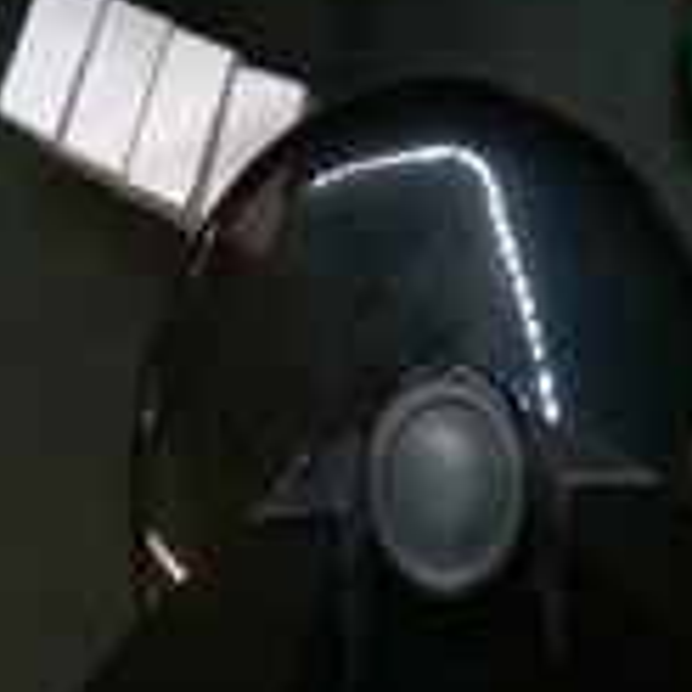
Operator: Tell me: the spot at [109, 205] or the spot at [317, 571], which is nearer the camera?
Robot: The spot at [317, 571].
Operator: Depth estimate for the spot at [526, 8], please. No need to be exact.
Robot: Roughly 11 in.
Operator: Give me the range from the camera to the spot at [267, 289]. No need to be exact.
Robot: Roughly 6 in.
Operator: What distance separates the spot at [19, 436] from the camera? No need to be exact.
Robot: Roughly 11 in.
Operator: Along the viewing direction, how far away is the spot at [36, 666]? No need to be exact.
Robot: Roughly 11 in.
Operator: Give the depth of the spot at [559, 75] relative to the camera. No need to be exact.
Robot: Roughly 11 in.
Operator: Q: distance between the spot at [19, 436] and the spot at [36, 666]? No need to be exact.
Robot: Roughly 2 in.
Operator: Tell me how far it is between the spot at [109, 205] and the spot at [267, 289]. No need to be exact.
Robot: Roughly 6 in.
